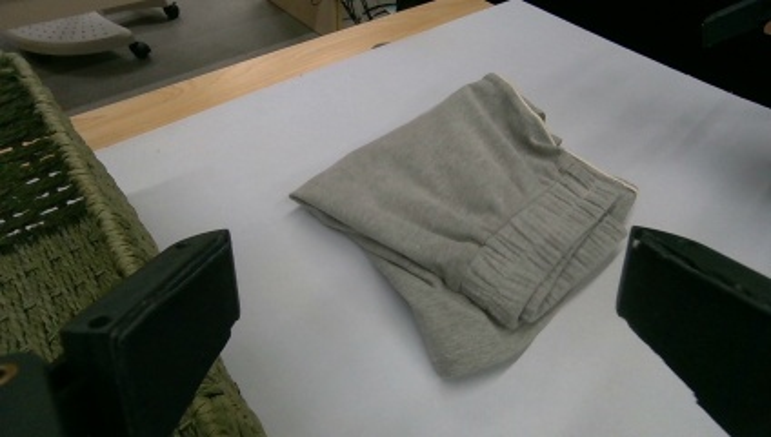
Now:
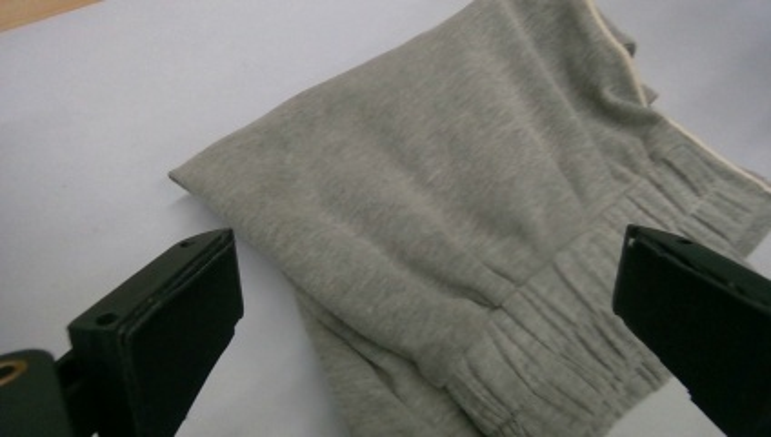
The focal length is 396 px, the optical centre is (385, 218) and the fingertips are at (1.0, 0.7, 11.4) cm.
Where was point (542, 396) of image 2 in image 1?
[510, 278]
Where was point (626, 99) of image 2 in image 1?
[543, 142]
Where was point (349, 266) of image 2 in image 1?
[403, 228]
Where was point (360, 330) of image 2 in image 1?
[414, 258]
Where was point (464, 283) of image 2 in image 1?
[464, 234]
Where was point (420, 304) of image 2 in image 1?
[444, 242]
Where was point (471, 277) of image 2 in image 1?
[468, 231]
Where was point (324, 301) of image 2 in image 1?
[393, 245]
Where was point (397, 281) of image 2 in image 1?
[430, 234]
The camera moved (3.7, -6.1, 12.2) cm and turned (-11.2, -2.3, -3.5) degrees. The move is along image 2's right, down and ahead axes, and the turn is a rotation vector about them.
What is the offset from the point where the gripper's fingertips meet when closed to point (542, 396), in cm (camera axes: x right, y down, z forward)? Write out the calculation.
Same point in image 1: (510, 278)
Lens distortion: small
With the camera's turn undone = (510, 278) rotated by (11.2, 2.3, 3.5) degrees = (525, 208)
Parallax in y = 208 - 396 = -188 px
Pixels from centre = 208 - 218 = -10 px
Depth = (focal length × move down - pixels from centre × move ahead) / parallax = (396 × (-6.1) - (-10) × 12.2) / (-188) = (-2415.6 - (-122)) / (-188) = -2293.6 / (-188) = 12.2 cm
Right of the camera = (x - centre x) × depth / focal length = (542 - 385) × 12.2 / 396 = 4.8 cm
Down from the camera = (y - centre y) × depth / focal length = (396 - 218) × 12.2 / 396 = 5.5 cm
From the fingertips = (right, down, depth) - fingertips = (4.8, 5.5, 12.2) - (1.0, 0.7, 11.4) = (3.8, 4.8, 0.8) cm
Between the fingers? no
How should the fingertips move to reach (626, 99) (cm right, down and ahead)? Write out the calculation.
Same point in image 1: (543, 142)
Lens distortion: small
With the camera's turn undone = (543, 142) rotated by (11.2, 2.3, 3.5) degrees = (579, 67)
Parallax in x = 579 - 626 = -47 px
Pixels from centre = 579 - 385 = 194 px
Depth = (focal length × move right - pixels from centre × move ahead) / parallax = (396 × 3.7 - 194 × 12.2) / (-47) = (1465.2 - 2366.8) / (-47) = -901.6 / (-47) = 19.2 cm
Right of the camera = (x - centre x) × depth / focal length = (626 - 385) × 19.2 / 396 = 11.7 cm
Down from the camera = (y - centre y) × depth / focal length = (99 - 218) × 19.2 / 396 = -5.8 cm
From the fingertips = (right, down, depth) - fingertips = (11.7, -5.8, 19.2) - (1.0, 0.7, 11.4) = (10.7, -6.5, 7.8) cm
Between the fingers? no
